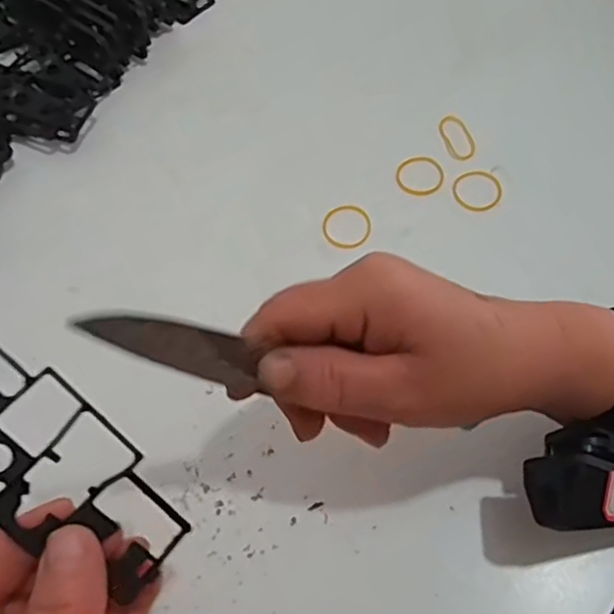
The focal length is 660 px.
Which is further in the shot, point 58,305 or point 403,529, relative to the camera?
point 58,305

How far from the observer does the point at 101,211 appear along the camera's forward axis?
0.425 metres

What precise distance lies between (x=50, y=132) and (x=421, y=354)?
0.320m

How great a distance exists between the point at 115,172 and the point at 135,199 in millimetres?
25

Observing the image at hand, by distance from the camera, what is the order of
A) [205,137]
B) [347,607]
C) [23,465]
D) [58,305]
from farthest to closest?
[205,137] > [58,305] > [347,607] > [23,465]

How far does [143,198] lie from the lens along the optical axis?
429 mm

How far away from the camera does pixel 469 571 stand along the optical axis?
30.6 centimetres

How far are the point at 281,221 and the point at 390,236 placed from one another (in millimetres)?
67

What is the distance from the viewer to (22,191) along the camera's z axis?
435 millimetres

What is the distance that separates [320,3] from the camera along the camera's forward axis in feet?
1.643

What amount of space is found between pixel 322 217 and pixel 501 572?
0.219m

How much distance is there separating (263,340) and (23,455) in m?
0.084

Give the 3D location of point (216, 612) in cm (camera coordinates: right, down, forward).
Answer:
(-3.8, 13.5, 31.0)

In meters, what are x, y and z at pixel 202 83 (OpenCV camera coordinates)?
(-0.070, -0.156, 0.471)

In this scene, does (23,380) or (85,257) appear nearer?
(23,380)

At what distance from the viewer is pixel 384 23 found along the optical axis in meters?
0.480

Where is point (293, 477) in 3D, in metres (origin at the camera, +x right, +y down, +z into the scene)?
(-0.005, 0.083, 0.333)

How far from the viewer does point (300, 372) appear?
24.0 centimetres

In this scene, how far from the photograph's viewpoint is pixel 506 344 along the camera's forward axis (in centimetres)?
23.5

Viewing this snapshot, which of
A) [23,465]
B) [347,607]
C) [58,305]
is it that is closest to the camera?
[23,465]

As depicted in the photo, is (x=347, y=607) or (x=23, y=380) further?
(x=347, y=607)

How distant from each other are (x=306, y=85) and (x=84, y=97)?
143 millimetres

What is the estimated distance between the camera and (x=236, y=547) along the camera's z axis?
12.67 inches
